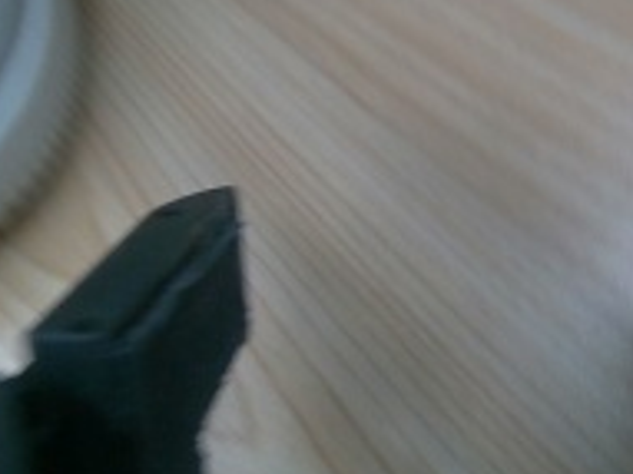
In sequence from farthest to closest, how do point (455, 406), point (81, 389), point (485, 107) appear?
point (485, 107) → point (455, 406) → point (81, 389)

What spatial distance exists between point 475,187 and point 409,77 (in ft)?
0.091

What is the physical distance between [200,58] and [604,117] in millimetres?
83

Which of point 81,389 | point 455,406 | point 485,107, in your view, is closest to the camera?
point 81,389

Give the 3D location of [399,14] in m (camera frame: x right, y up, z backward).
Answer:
(0.018, 0.047, -0.149)

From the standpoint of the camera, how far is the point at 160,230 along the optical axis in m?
0.084

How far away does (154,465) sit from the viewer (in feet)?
0.223

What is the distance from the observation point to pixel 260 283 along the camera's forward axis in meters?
0.129

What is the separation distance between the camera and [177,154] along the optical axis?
0.143 metres

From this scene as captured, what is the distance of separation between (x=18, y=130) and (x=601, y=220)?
0.103 m

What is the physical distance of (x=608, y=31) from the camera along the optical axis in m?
0.140

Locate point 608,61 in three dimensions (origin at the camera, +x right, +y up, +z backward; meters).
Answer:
(0.059, 0.036, -0.137)

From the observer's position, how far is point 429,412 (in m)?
0.116

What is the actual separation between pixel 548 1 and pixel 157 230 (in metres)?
0.102

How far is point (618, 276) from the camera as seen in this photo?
11.9cm

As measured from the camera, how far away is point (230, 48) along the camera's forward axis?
0.497ft

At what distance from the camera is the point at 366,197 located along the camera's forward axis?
133 millimetres

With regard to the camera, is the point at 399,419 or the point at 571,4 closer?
the point at 399,419

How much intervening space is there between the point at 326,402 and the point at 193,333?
4.8 cm

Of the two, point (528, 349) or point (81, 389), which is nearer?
point (81, 389)

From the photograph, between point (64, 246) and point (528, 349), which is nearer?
point (528, 349)

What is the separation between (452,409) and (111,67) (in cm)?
9.7

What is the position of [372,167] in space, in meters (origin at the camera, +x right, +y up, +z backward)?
(0.011, 0.013, -0.135)
